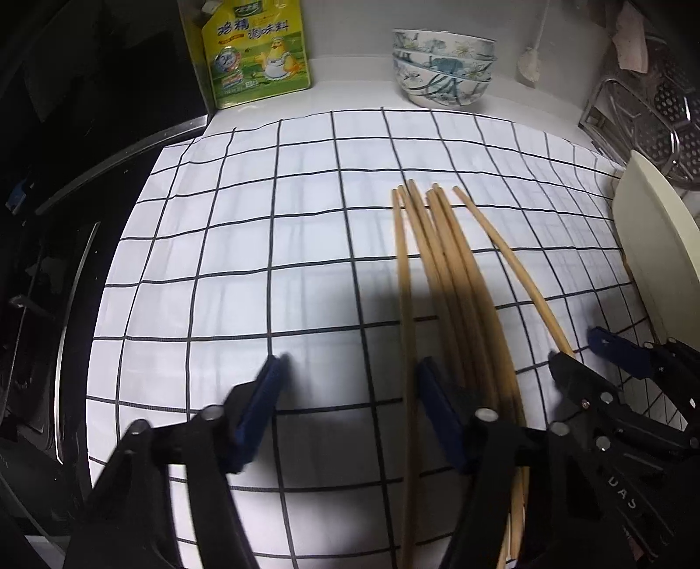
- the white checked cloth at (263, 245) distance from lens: 155 millimetres
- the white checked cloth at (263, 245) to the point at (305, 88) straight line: 266 millimetres
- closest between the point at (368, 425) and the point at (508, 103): the point at (368, 425)
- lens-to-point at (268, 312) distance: 137 millimetres
